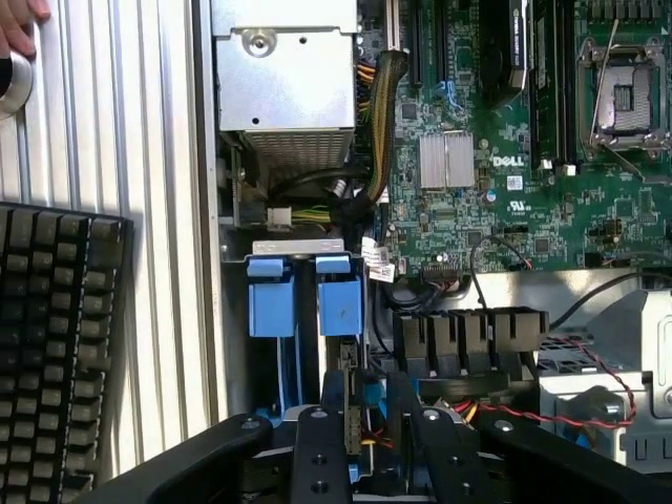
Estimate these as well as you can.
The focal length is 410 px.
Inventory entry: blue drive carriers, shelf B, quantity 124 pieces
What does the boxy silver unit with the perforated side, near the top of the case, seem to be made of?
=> Sheet metal.
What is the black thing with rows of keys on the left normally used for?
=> It is normally used for typing text and commands into a computer.
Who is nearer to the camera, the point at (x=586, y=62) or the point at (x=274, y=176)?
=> the point at (x=274, y=176)
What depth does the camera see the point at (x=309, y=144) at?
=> ~221 millimeters
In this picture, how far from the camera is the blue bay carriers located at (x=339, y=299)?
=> ~205 millimeters
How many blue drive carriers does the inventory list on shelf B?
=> The inventory lists 124 pieces of blue drive carriers on shelf B.
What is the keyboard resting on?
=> A ridged, silvery-grey surface.
